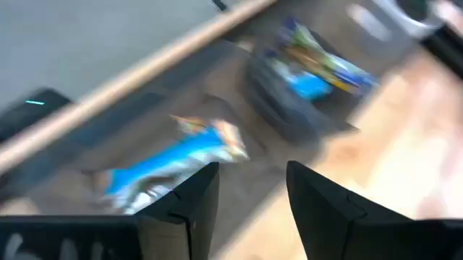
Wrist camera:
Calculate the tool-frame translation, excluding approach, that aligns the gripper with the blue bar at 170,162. 6.4 cm to the left and 3.7 cm down
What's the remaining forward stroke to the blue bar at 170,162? 8.3 cm
